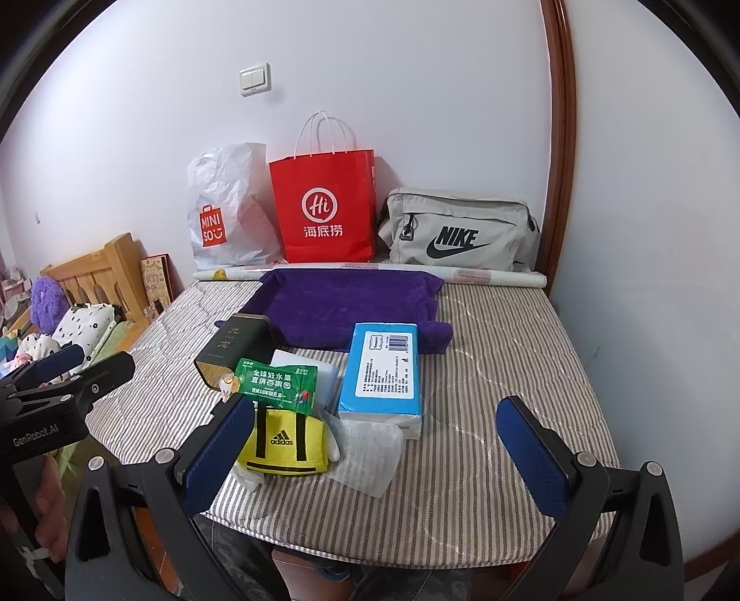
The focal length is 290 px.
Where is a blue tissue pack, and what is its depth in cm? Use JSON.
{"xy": [381, 389], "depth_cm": 31.0}
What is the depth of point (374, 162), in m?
0.65
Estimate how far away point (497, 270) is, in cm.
59.9
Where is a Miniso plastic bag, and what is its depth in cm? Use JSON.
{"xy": [232, 232], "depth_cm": 60.0}
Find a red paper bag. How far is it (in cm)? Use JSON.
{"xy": [324, 193], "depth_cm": 59.6}
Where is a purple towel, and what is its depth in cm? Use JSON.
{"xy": [314, 307], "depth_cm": 54.4}
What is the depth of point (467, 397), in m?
0.37
